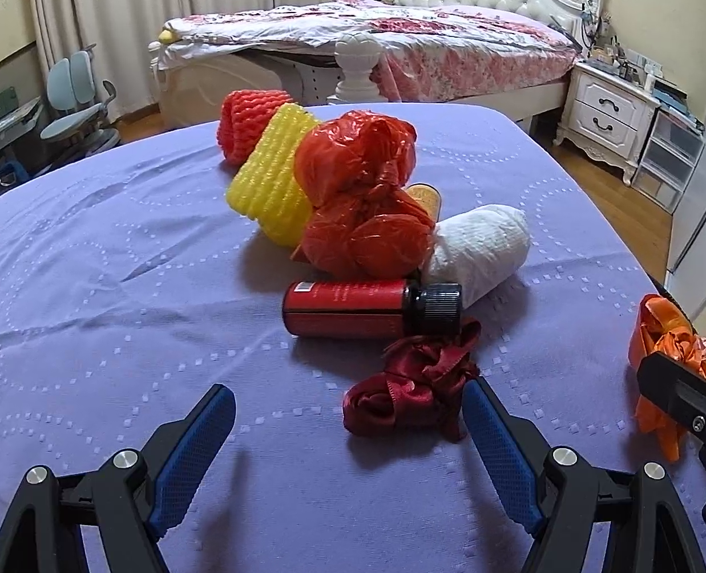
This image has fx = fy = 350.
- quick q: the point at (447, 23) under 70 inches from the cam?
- yes
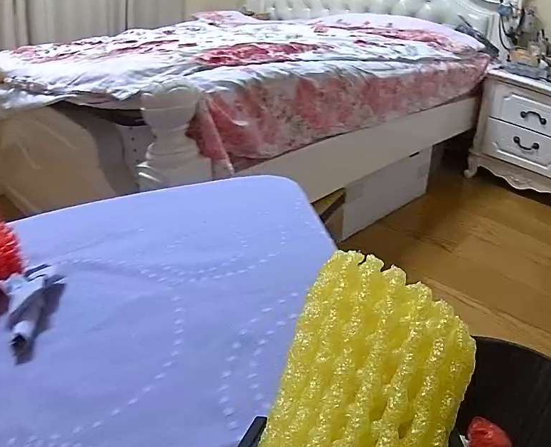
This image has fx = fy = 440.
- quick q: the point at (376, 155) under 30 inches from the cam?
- no
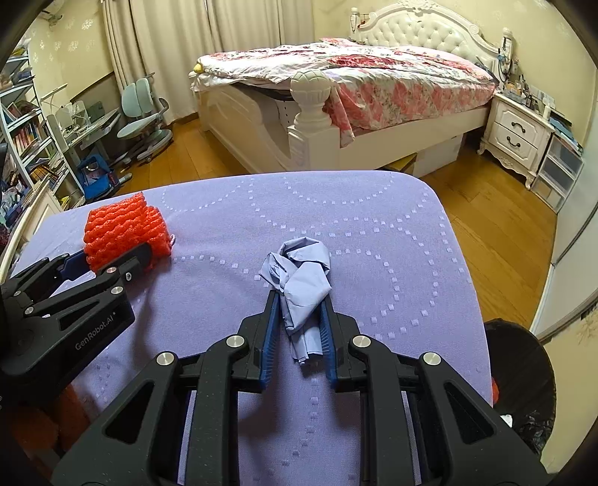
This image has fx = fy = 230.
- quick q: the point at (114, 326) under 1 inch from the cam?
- no
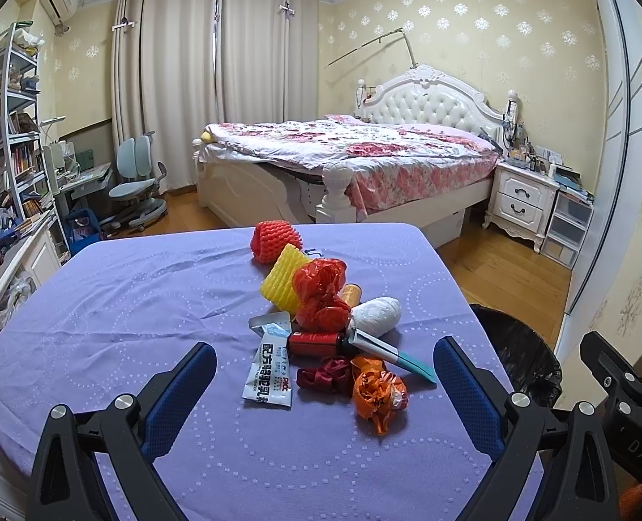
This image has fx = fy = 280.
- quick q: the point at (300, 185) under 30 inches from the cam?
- no
